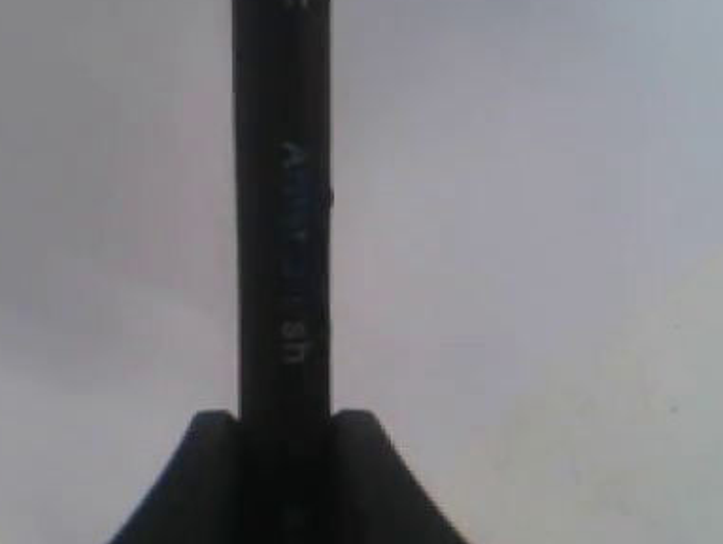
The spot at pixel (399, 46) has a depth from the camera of 15.2 centimeters.
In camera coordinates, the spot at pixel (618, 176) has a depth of 17.2 centimeters.
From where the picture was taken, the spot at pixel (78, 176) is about 13.6 centimeters away.
